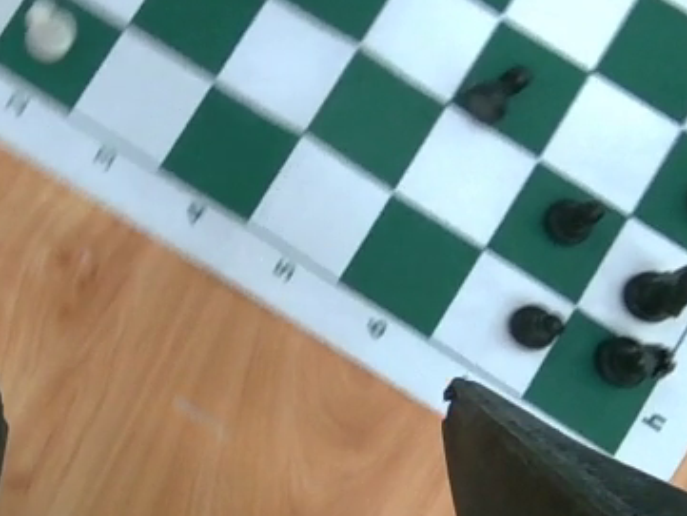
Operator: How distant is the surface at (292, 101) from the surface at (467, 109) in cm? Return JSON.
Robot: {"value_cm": 6.1}
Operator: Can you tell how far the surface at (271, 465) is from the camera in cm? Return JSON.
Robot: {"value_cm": 27.7}
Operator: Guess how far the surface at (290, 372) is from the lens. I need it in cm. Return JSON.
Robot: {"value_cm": 28.2}
